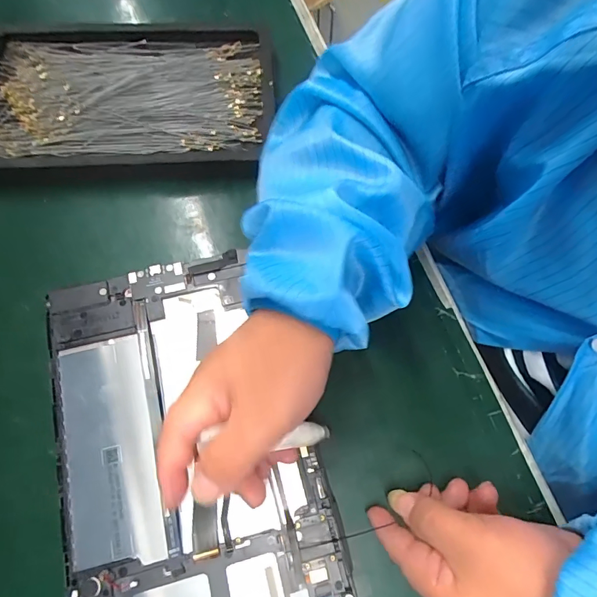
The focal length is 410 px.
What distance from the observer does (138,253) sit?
330mm

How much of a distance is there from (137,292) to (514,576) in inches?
10.60

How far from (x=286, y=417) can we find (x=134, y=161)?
0.252 metres

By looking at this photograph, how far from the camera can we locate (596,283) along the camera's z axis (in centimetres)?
19.7

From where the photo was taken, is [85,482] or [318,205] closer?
[318,205]

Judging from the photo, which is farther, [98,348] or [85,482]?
[98,348]

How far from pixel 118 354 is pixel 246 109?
22.9 centimetres

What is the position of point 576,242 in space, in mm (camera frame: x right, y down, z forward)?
(135, -27, 199)

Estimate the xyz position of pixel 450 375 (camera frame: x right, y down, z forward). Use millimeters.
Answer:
(111, 57, 293)

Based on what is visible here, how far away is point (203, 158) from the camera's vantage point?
0.338 meters

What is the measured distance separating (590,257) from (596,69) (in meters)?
0.082

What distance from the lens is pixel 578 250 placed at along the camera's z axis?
0.199m

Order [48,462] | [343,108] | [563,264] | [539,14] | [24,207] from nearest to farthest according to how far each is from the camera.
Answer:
1. [539,14]
2. [563,264]
3. [343,108]
4. [48,462]
5. [24,207]

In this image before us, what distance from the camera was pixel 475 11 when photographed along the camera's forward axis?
0.638ft

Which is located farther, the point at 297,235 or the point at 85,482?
the point at 85,482

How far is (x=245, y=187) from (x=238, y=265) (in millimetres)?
94

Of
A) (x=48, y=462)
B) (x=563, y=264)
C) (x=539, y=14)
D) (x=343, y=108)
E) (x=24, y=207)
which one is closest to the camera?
(x=539, y=14)

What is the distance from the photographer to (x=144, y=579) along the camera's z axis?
21.8 cm

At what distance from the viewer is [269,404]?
0.188 metres

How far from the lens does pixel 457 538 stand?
0.199 m

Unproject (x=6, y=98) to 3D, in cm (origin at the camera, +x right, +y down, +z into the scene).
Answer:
(-24.2, -16.5, 36.3)

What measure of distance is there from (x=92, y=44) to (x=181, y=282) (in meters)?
0.258

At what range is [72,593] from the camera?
21.3 cm
